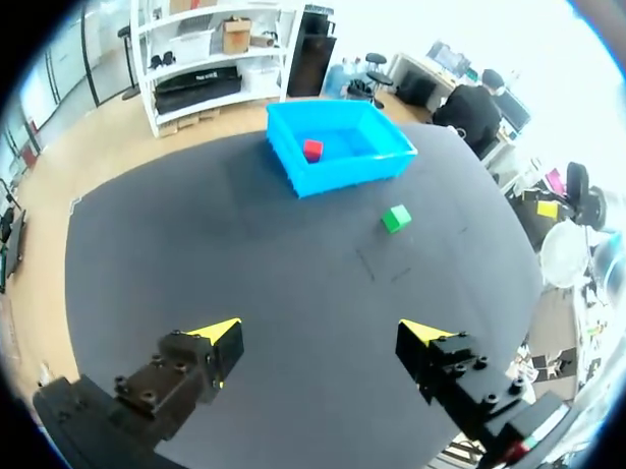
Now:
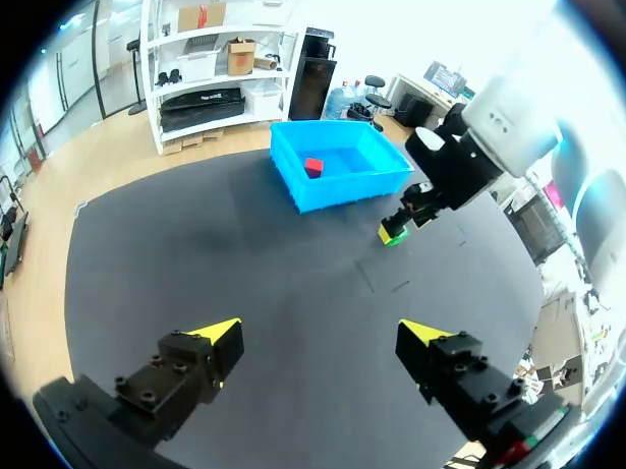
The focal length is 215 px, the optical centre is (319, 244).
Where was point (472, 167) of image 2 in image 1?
moved
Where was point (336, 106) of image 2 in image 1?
[336, 82]
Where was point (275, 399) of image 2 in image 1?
[277, 390]
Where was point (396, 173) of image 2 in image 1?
[398, 156]
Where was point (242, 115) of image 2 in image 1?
[239, 93]
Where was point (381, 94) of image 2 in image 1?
[382, 71]
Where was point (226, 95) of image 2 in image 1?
[222, 73]
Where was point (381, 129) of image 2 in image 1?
[382, 106]
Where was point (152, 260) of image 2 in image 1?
[149, 255]
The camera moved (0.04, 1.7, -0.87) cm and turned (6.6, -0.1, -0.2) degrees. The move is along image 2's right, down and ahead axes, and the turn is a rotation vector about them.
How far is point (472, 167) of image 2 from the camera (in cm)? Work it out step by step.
In image 1: it moved, so can't triangulate
Depth ≈ 16.3 cm
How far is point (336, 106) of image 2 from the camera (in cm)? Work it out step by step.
In image 1: (336, 82)
Lens distortion: too large to triangulate
Depth ≈ 181.7 cm
